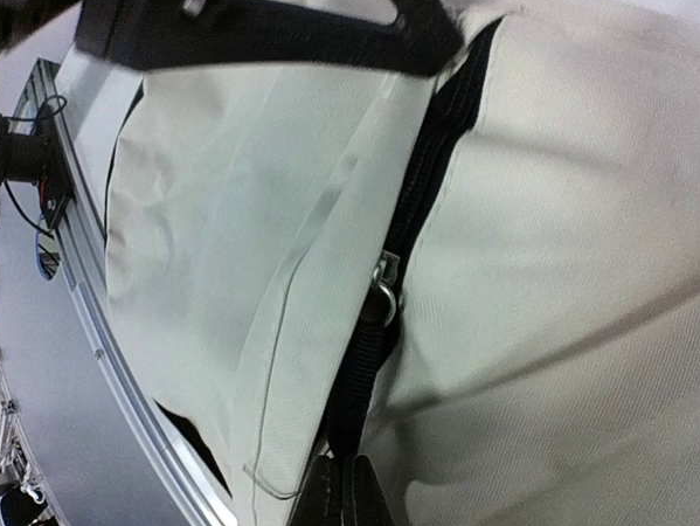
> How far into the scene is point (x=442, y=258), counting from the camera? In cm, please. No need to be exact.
9 centimetres
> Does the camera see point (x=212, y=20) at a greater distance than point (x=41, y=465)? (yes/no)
No
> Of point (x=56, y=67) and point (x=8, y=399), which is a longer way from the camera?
Point (x=8, y=399)
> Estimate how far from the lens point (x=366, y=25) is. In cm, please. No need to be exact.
9 centimetres
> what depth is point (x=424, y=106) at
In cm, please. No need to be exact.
10 centimetres
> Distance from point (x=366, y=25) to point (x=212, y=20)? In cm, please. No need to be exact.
4 centimetres
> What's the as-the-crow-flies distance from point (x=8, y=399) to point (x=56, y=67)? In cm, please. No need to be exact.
61 centimetres
